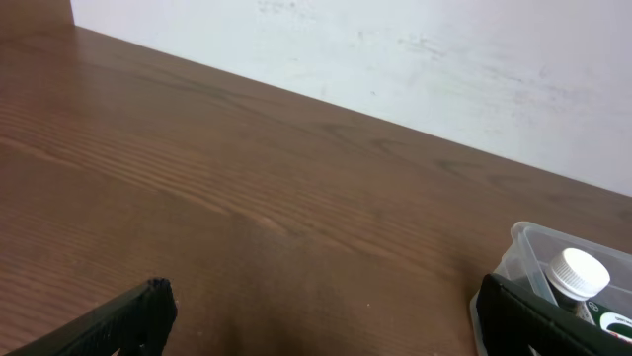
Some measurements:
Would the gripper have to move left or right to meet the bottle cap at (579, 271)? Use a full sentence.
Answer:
From the hand's current position, the bottle cap at (579, 271) is to the right.
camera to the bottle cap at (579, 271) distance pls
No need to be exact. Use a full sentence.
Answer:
The range from the camera to the bottle cap at (579, 271) is 8 inches.
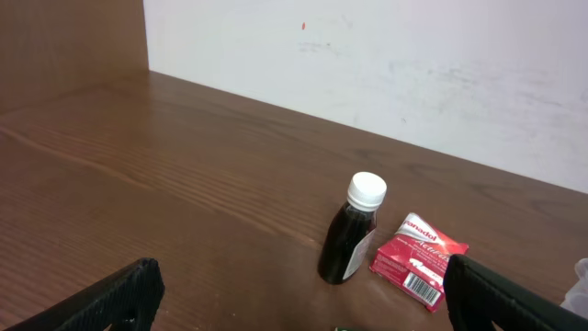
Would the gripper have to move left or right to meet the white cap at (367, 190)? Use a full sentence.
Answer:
From the hand's current position, the white cap at (367, 190) is to the right.
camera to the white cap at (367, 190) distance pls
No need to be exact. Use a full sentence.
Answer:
The range from the camera to the white cap at (367, 190) is 9 inches.
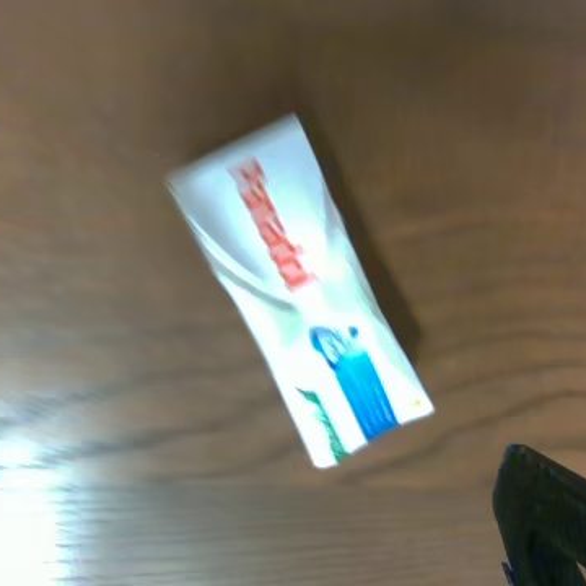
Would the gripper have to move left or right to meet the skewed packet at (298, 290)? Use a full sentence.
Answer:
From the hand's current position, the skewed packet at (298, 290) is to the right.
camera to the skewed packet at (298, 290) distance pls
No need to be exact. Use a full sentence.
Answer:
The range from the camera to the skewed packet at (298, 290) is 7 inches.
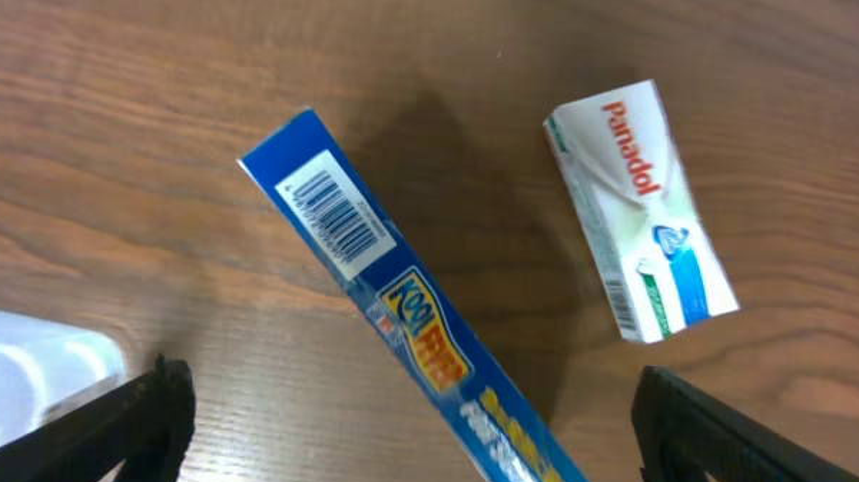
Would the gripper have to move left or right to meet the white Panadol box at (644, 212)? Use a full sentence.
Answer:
From the hand's current position, the white Panadol box at (644, 212) is to the right.
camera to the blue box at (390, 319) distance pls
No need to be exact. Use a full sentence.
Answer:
The range from the camera to the blue box at (390, 319) is 5 inches.
